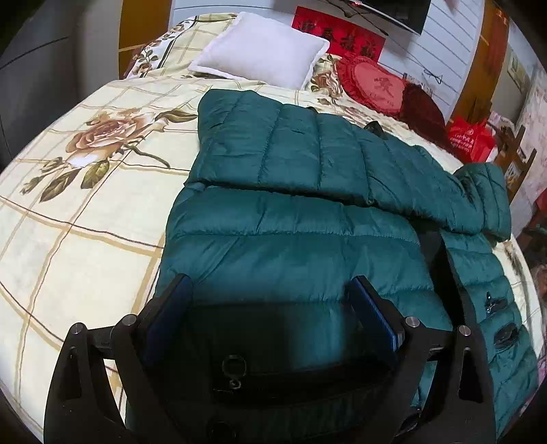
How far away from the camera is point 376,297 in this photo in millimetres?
88

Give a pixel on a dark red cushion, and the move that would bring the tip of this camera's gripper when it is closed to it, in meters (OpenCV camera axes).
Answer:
[424,109], offset (0.876, -0.680, 0.695)

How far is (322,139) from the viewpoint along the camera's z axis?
196 mm

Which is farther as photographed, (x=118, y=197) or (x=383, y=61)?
(x=383, y=61)

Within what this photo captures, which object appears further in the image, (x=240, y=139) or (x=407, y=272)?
(x=240, y=139)

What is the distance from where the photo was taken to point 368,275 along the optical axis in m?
0.126

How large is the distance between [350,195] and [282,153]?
67 mm

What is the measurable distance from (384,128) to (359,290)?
0.578 m

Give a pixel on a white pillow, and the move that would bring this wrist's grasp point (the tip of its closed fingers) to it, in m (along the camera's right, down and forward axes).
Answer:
(263, 48), offset (-0.022, -0.621, 0.394)

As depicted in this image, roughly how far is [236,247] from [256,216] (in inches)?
1.10

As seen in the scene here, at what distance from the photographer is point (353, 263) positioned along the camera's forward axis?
0.131 m

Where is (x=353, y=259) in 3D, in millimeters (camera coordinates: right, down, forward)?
(56, 25, 133)

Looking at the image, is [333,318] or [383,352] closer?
[383,352]

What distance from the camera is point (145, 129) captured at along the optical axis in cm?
25.2

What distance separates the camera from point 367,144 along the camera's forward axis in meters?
0.211

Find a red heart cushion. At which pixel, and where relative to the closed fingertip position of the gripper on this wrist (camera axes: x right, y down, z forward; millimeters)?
[373, 82], offset (506, -728, 643)

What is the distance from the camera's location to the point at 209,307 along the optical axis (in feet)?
0.324

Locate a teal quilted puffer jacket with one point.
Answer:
(291, 246)

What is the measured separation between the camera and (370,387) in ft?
0.253

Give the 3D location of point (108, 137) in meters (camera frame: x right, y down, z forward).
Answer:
(-0.248, -0.132, 0.232)

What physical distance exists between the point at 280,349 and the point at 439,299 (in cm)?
13.1
